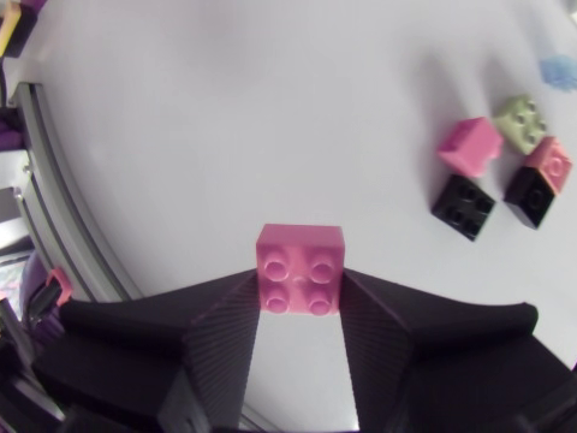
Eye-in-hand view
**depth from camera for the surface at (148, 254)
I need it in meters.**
0.207m

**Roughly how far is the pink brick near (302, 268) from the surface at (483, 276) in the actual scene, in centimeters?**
16.4cm

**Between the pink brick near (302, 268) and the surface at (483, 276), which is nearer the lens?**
the pink brick near (302, 268)

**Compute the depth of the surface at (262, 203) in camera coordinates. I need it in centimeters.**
18.2cm

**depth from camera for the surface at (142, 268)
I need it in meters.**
0.212m

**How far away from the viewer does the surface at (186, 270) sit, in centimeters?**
20.3cm

